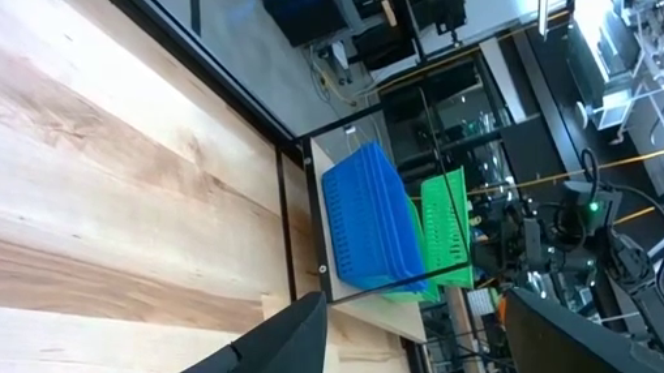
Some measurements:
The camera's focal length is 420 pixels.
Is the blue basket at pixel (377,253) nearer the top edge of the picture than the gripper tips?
yes
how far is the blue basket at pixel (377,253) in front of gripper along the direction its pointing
288 millimetres
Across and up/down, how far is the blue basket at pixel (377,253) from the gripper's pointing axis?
left 11 millimetres, then down 102 millimetres
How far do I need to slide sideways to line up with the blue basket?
left 11 millimetres
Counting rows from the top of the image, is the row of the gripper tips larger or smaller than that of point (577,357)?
smaller
